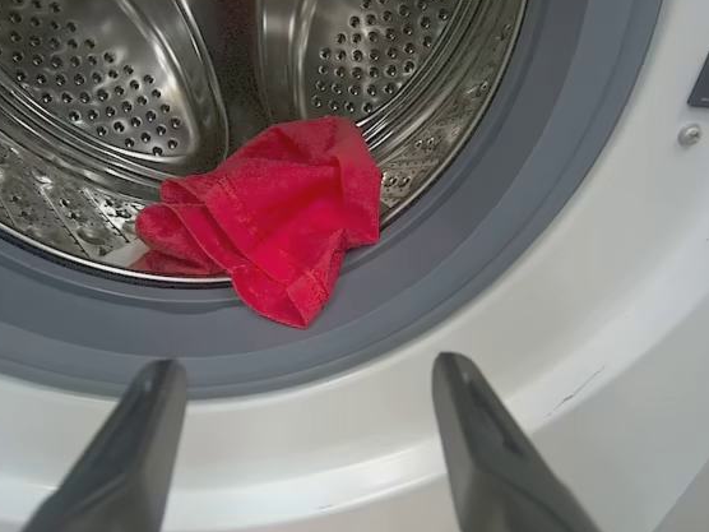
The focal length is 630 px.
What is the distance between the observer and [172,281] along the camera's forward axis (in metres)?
0.341

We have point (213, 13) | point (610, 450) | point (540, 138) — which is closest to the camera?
point (540, 138)

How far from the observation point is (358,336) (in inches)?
11.55

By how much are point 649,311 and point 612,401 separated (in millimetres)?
53

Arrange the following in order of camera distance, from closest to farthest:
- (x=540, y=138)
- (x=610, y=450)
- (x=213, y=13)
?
(x=540, y=138), (x=610, y=450), (x=213, y=13)

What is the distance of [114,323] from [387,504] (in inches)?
7.01

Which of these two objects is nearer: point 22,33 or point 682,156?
point 682,156

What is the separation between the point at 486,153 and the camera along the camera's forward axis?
285 millimetres

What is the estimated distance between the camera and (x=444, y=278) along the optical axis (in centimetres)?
28.3

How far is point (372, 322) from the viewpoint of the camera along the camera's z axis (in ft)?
0.956

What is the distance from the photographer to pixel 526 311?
303mm

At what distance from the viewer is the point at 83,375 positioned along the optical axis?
11.10 inches

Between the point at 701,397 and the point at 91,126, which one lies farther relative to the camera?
the point at 91,126

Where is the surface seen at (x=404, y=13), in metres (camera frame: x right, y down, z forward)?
(0.045, -0.225, 0.577)

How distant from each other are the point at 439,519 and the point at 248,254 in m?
0.191

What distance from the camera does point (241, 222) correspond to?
1.085 ft

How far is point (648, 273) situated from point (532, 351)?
6.5 centimetres

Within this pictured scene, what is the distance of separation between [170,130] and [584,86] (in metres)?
0.451

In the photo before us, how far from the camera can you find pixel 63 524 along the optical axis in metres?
0.072

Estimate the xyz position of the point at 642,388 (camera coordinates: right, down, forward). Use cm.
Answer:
(14.7, 6.3, 31.7)

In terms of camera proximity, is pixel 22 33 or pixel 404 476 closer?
pixel 404 476

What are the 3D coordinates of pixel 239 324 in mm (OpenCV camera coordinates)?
(-58, 31, 314)
